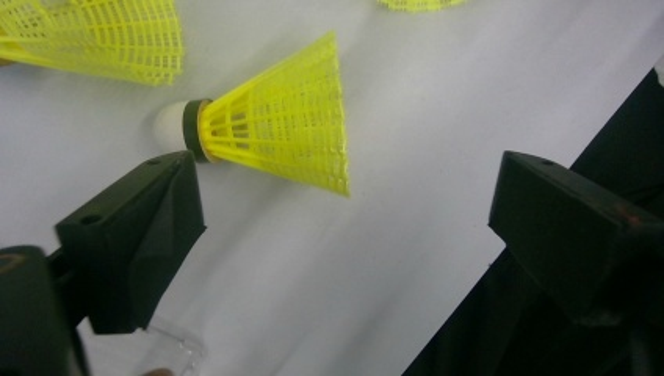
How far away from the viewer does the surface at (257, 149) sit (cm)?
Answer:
It's roughly 13.7 cm from the lens.
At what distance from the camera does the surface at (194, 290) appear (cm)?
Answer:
Around 17.4 cm.
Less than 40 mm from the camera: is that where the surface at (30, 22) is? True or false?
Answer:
False
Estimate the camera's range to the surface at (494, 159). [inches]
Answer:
I'd estimate 7.7 in.
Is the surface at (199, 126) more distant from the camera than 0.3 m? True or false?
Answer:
False
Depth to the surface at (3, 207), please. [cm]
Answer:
About 14.5 cm.
